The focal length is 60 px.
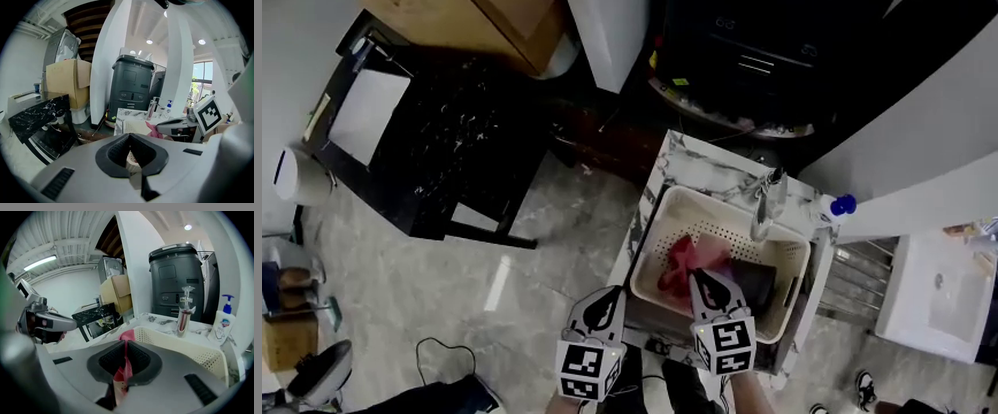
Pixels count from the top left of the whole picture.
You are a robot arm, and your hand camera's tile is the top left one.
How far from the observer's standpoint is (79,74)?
1.311 feet

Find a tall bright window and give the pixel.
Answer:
[203, 77]

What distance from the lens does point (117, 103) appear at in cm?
77.5

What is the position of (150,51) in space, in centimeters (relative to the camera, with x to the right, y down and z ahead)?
(179.5, -419.6, 381.4)

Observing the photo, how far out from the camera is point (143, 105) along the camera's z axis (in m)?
0.846

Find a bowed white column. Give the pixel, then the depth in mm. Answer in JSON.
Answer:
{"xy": [104, 79], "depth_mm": 785}

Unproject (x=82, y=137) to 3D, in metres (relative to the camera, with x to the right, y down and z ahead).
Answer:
(-0.587, 0.440, 0.598)

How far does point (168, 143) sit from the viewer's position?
0.059m

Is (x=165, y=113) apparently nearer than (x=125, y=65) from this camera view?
Yes

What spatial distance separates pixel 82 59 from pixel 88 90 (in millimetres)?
2296

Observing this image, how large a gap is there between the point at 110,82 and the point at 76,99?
78.4 centimetres

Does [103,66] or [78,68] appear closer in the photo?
[78,68]

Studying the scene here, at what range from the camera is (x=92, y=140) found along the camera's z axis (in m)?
0.599

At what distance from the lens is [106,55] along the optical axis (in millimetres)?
639

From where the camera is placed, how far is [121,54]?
5.188 feet

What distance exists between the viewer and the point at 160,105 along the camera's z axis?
26.80 inches

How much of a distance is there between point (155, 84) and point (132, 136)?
110.5 cm

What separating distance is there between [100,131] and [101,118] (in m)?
0.207

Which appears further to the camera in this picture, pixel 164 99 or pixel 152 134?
pixel 164 99
